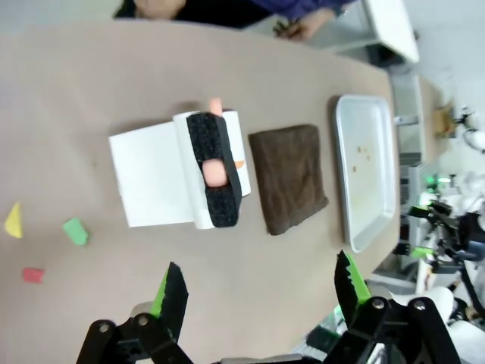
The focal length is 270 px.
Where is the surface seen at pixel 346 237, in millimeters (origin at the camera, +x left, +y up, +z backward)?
(-228, -95, -599)

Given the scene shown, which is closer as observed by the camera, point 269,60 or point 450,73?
point 269,60

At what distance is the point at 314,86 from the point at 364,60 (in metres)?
2.946

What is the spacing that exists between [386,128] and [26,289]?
878 millimetres

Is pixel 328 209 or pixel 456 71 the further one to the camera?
pixel 456 71

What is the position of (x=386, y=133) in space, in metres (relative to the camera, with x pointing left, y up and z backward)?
(-0.413, 0.188, -0.729)

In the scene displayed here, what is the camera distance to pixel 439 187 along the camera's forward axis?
6.632 feet

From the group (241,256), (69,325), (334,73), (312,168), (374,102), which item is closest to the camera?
(69,325)

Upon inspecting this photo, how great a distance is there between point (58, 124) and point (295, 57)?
410mm

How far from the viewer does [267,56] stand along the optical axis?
0.415m

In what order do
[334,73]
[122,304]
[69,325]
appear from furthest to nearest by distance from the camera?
[334,73] → [122,304] → [69,325]

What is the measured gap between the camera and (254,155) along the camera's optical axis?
40.5cm

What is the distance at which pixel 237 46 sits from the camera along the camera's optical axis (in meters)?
0.374

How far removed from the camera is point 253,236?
1.362 ft

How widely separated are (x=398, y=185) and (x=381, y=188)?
15.1cm

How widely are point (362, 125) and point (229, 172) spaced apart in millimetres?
574

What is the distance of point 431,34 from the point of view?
2534mm

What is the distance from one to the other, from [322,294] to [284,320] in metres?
0.127

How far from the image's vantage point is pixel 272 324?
462 millimetres

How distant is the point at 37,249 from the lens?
0.219 m

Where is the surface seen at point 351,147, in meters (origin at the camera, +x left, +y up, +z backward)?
(-0.243, 0.113, -0.606)

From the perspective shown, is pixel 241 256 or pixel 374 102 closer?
pixel 241 256

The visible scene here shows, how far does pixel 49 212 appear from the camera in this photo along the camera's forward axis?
0.227 meters
